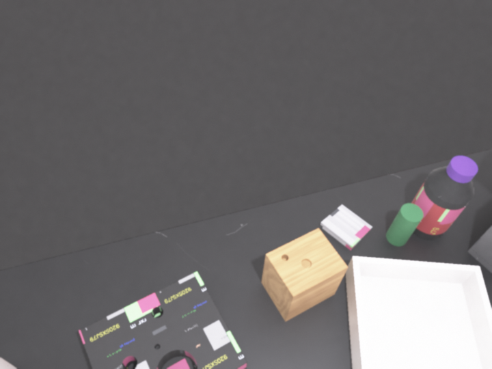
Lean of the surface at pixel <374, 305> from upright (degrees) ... 90
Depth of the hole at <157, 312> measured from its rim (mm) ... 20
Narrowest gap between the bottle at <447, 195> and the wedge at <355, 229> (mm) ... 47
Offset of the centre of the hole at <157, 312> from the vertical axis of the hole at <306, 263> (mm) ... 166
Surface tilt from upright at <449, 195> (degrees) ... 31
